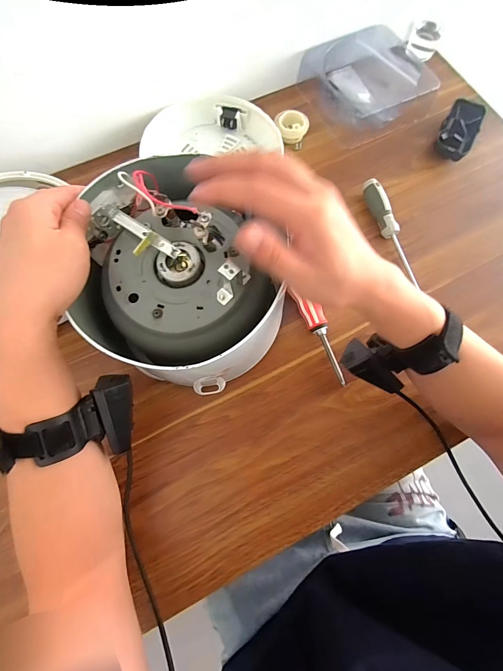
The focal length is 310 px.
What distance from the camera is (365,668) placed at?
7.58 inches

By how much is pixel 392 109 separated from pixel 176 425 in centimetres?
60.4

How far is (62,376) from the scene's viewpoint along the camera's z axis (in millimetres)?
258

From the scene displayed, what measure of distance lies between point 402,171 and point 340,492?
487 millimetres

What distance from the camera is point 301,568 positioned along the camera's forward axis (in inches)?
17.43

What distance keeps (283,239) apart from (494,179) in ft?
1.682

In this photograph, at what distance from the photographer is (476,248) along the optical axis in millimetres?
465

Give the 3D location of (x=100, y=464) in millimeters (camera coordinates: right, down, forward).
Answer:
(-140, 119, 288)

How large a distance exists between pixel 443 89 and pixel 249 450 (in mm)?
734

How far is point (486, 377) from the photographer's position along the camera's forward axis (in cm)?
30.1

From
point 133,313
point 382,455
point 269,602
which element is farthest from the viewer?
point 269,602

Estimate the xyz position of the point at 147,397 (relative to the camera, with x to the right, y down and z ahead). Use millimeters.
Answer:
(-129, 78, 389)

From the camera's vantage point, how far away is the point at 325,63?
0.509m

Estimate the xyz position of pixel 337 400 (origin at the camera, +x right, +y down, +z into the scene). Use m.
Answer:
(0.106, 0.080, 0.385)

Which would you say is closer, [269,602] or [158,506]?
[158,506]

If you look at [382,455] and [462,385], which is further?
[382,455]

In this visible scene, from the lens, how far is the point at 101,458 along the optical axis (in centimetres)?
29.2

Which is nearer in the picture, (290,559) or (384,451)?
(384,451)

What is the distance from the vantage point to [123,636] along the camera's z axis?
0.864 ft

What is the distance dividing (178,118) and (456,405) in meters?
0.547

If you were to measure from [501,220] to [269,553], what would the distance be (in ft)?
1.894

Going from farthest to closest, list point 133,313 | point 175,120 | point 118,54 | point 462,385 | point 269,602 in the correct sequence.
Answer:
1. point 118,54
2. point 175,120
3. point 269,602
4. point 462,385
5. point 133,313

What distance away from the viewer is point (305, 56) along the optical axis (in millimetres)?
512
